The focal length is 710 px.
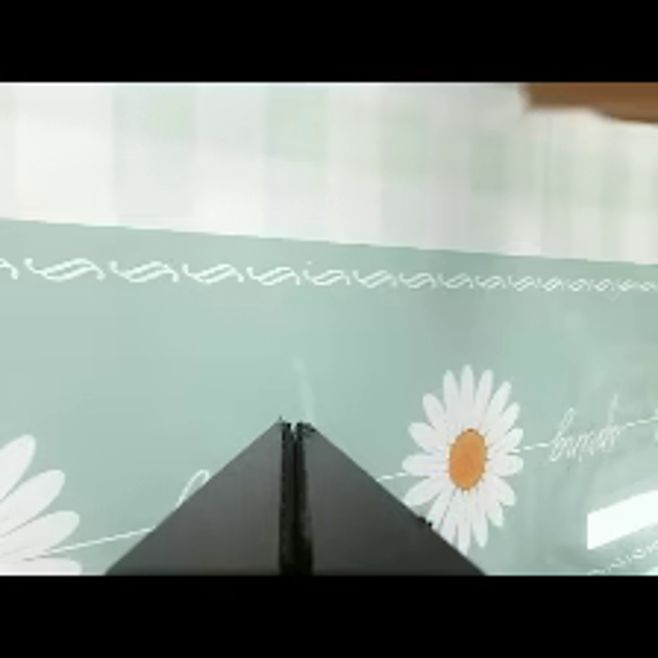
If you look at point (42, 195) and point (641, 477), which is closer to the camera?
point (42, 195)

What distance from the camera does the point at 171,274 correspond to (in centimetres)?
30.9

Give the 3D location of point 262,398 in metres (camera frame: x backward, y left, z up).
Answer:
(-0.340, 0.021, -0.028)

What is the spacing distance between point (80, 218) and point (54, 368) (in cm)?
6.1

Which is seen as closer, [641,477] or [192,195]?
[192,195]

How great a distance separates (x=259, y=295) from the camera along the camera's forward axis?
1.107 ft

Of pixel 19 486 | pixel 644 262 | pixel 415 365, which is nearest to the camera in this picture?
pixel 19 486

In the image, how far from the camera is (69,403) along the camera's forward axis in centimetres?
28.3

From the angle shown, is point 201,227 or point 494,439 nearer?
point 201,227

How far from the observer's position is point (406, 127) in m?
0.393

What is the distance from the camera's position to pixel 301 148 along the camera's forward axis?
34.9 cm

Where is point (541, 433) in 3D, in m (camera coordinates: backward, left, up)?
(-0.484, -0.161, -0.064)

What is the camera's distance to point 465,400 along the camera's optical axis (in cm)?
43.4

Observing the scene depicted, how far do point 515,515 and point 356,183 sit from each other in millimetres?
249

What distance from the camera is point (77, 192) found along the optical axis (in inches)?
11.10

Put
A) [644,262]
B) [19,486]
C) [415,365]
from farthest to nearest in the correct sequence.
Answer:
[644,262]
[415,365]
[19,486]

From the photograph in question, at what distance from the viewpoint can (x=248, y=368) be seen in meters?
0.335

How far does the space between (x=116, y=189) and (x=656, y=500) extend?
1.683ft

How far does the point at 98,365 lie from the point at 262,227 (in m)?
0.102

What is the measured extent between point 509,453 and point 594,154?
227 millimetres

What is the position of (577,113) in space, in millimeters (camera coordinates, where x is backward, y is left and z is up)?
(-495, -190, 160)

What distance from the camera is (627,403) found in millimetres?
553

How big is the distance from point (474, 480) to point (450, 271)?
0.132 metres
